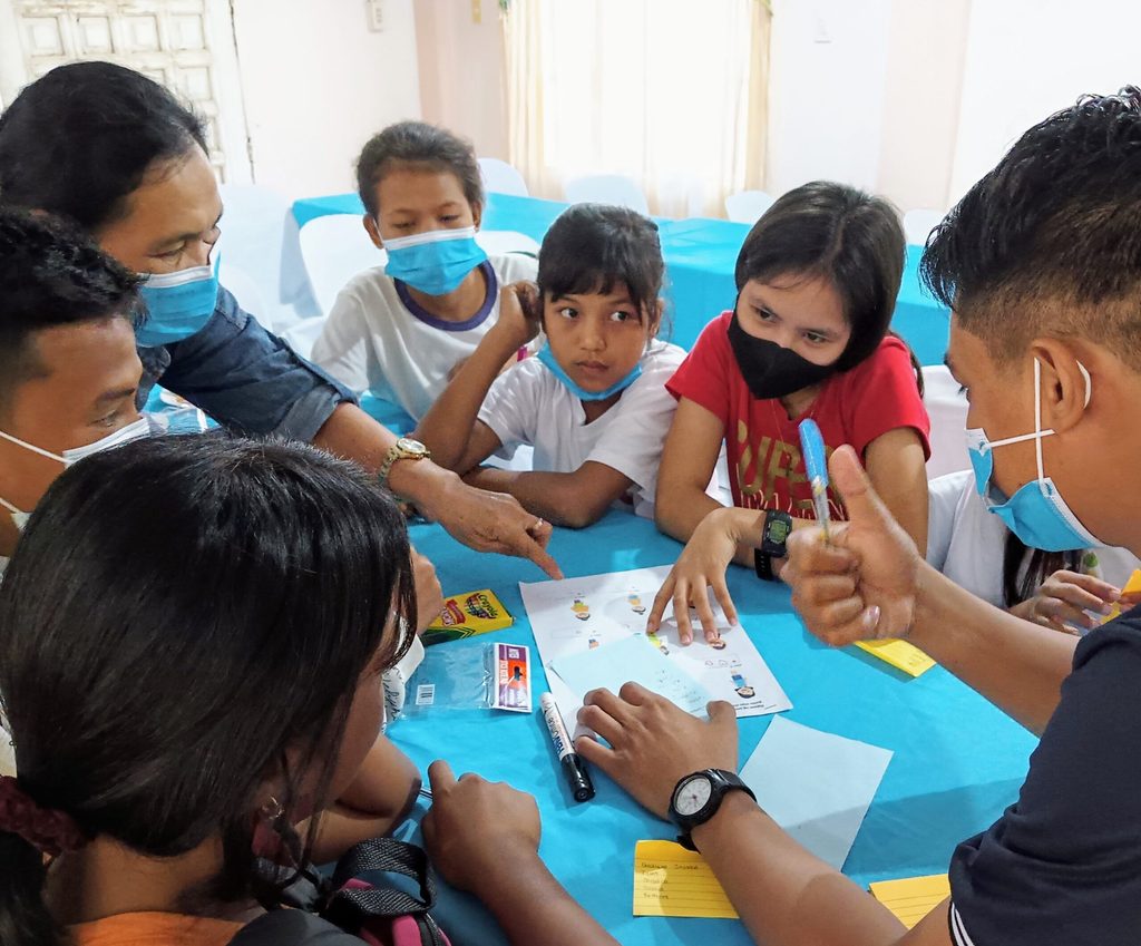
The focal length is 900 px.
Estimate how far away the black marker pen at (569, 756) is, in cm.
99.4
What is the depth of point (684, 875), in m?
0.849
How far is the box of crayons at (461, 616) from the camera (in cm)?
127.4
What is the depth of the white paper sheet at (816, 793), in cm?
95.7
